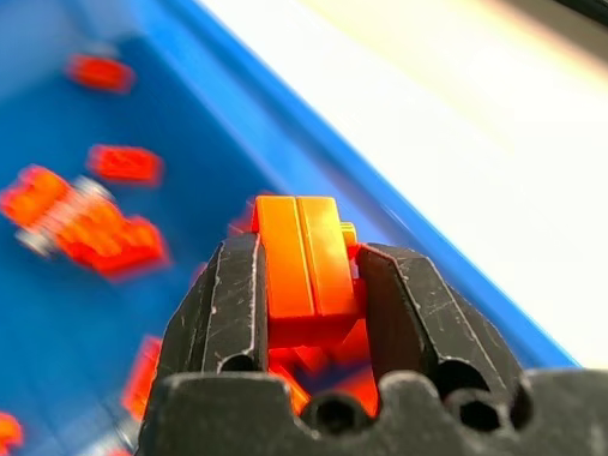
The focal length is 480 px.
(1) From the camera, how far is the orange toy brick @ (305,269)? Measure in millimetres. Format: JSON
Solution: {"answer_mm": 105}
(2) How far are point (236,124) and the orange toy brick @ (305,269) from each other? Measure in millimetres. Format: JSON
Solution: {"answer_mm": 189}
(3) Find which of point (265,225) and point (236,124) lies farther from the camera. Format: JSON
Solution: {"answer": "point (236,124)"}
(4) Does point (321,363) fall at a range of less than 99mm from the camera? Format: JSON
Solution: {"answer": false}
